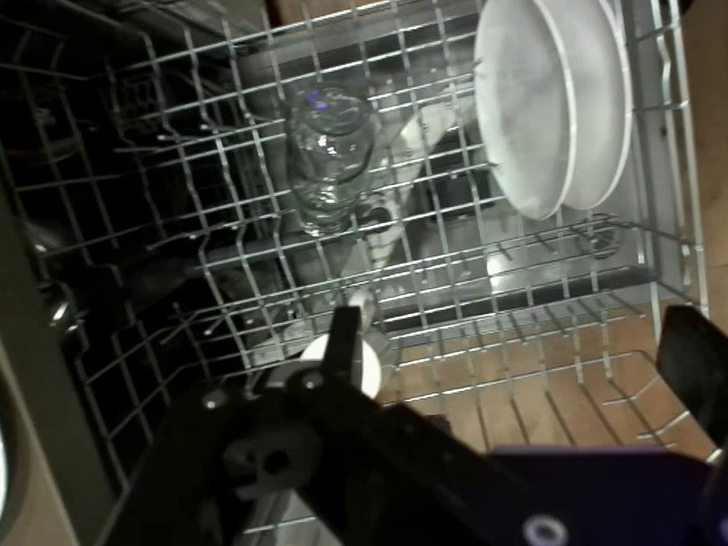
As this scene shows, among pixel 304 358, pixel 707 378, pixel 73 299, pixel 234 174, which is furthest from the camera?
pixel 234 174

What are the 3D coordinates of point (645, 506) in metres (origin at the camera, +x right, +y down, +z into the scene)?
(0.042, 0.035, 0.080)

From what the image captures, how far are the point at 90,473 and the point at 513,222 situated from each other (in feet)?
1.44

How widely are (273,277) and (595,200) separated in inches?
13.53

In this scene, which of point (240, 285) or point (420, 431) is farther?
point (240, 285)

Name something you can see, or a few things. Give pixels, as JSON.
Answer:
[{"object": "clear glass", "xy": [327, 151]}]

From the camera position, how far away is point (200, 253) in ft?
1.99

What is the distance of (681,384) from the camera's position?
0.14 meters

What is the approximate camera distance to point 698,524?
0.07 meters

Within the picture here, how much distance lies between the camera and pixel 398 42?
0.57 meters

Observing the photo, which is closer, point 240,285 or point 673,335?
point 673,335

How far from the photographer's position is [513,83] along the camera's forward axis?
47.6 cm

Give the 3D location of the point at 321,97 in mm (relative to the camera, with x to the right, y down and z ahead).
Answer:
(-34, -144, 461)

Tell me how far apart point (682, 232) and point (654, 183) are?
105mm

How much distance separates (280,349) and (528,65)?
0.41m

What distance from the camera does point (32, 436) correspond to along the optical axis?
1.077 ft

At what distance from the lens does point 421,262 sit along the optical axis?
0.59m

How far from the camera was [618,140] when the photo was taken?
0.40 m
